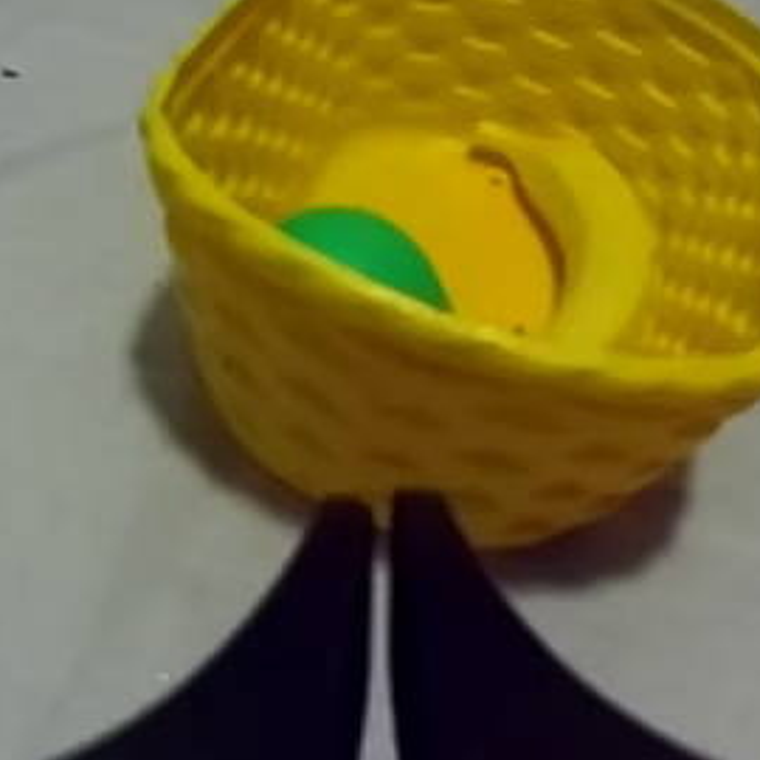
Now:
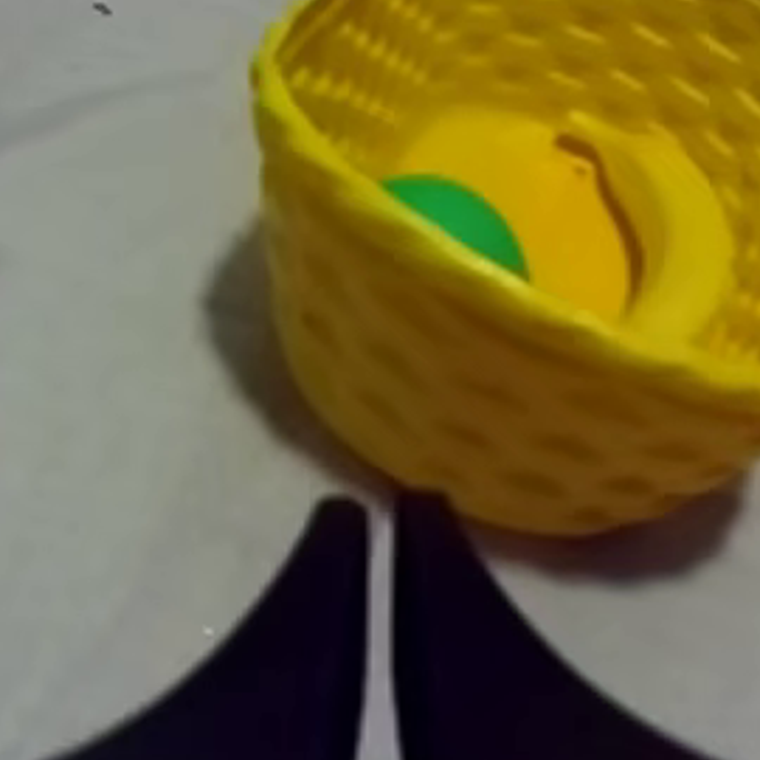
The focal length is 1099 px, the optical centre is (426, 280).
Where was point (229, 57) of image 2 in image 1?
[138, 108]
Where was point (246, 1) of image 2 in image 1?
[150, 49]
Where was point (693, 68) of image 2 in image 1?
[597, 66]
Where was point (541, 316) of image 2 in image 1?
[444, 335]
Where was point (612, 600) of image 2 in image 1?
[564, 605]
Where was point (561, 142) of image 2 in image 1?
[474, 154]
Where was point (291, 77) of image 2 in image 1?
[184, 125]
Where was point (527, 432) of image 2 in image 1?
[451, 449]
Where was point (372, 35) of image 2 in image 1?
[267, 71]
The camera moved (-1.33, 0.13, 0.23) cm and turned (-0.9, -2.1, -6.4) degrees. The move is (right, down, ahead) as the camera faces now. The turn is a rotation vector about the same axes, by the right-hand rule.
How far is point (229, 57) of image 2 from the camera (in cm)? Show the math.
Match in image 1: (138, 108)
Lens distortion: too large to triangulate
Depth ~ 43.4 cm
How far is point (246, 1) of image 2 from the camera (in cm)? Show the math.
Match in image 1: (150, 49)
Lens distortion: too large to triangulate
Depth ~ 46.5 cm
